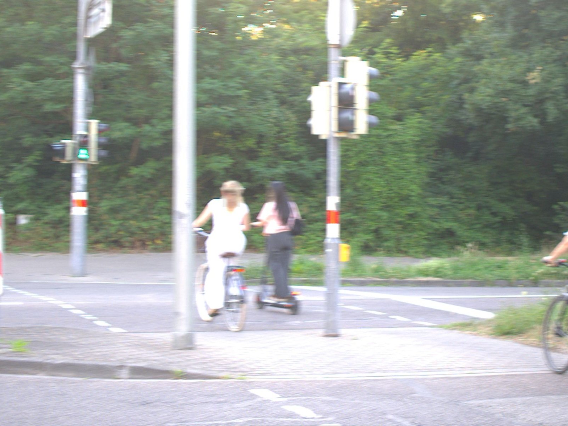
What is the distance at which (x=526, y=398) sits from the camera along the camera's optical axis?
966cm

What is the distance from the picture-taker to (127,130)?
1182 inches

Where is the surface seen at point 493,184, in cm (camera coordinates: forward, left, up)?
(3457, -596, 80)

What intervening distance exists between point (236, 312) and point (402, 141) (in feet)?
57.9

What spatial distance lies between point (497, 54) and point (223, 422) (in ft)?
80.1

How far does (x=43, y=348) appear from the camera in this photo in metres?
11.0

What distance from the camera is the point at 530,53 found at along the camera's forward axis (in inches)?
1194

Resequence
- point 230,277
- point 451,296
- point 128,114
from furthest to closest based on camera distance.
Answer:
1. point 128,114
2. point 451,296
3. point 230,277

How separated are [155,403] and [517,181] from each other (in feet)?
91.5

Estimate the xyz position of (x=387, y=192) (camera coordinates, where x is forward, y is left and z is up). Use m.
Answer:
(30.97, -2.63, 0.53)

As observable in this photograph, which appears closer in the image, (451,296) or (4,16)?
(451,296)

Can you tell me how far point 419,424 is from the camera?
27.8 feet

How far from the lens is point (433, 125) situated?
32.1 metres

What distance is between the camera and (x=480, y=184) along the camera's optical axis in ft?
111

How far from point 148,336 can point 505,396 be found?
5.02 m

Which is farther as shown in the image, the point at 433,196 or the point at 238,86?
the point at 433,196

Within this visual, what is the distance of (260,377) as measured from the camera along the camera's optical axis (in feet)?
34.0

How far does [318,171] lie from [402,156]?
2.20m

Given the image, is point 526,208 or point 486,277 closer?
point 486,277

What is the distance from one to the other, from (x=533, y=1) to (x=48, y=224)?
13.5 m

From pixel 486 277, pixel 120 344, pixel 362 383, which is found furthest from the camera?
pixel 486 277

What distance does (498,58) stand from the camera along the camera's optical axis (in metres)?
31.0

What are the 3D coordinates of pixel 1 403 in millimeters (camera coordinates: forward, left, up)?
(8877, 2055, -1376)
